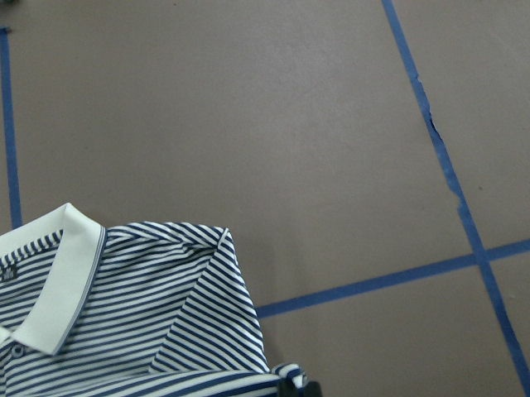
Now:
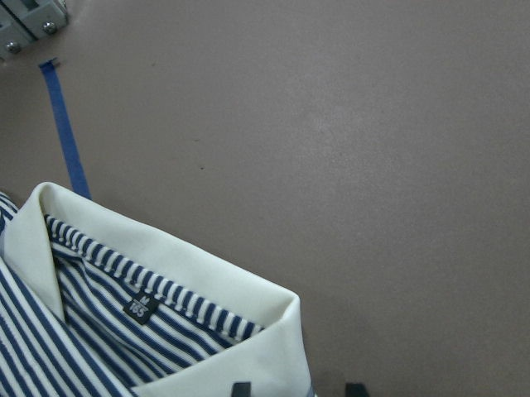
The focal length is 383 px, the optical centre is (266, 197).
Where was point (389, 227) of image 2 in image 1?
[173, 214]
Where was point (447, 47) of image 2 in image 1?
[252, 116]
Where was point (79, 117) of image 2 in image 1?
[18, 82]
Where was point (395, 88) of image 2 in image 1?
[212, 133]
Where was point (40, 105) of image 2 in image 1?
out of view
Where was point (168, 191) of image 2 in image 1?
[63, 155]
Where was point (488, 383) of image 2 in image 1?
[183, 298]
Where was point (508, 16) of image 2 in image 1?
[294, 107]
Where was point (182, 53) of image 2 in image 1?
[98, 55]
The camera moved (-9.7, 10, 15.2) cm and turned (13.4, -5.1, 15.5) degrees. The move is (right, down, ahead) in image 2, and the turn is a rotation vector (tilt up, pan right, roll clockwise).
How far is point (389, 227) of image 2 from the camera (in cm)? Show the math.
Match in image 1: (173, 214)
Lens distortion: small
Without the rotation = (173, 214) rotated by (-13.4, 5.1, -15.5) degrees = (225, 325)
Disparity in x = 225 - 389 = -164 px
Pixels from centre = 225 - 266 = -41 px
Depth = (focal length · move right - pixels from centre · move ahead) / disparity = (383 · (-9.7) - (-41) · 15.2) / (-164) = (-3715.1 - (-623.2)) / (-164) = -3091.9 / (-164) = 18.9 cm
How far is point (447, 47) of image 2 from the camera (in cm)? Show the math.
Match in image 1: (252, 116)
Lens distortion: small
Without the rotation = (252, 116) rotated by (-13.4, 5.1, -15.5) degrees = (277, 208)
Disparity in x = 277 - 447 = -170 px
Pixels from centre = 277 - 266 = 11 px
Depth = (focal length · move right - pixels from centre · move ahead) / disparity = (383 · (-9.7) - 11 · 15.2) / (-170) = (-3715.1 - 167.2) / (-170) = -3882.3 / (-170) = 22.8 cm
